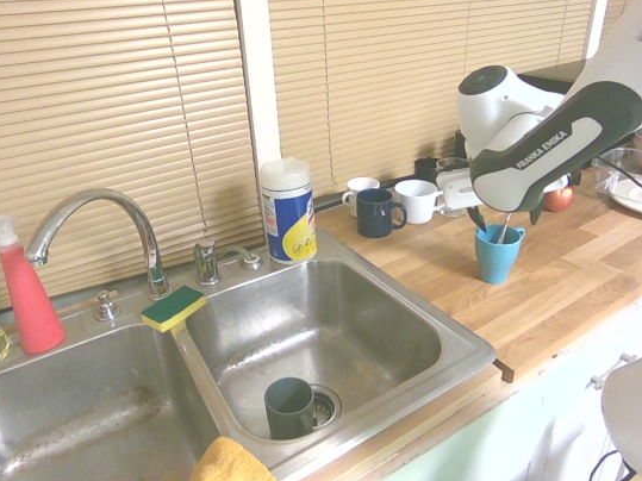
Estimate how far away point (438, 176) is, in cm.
81.0
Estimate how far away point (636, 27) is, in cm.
43.2
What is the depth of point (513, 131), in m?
0.618
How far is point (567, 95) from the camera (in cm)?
62.5
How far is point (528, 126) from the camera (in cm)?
61.2
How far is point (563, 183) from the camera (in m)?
0.772
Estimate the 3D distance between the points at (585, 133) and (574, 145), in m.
0.020
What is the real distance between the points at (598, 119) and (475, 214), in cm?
40.8
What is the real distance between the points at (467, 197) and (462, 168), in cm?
5.9
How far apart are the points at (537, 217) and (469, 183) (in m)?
0.161
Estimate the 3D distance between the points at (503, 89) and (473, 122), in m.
0.060
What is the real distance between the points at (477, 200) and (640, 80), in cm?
40.4
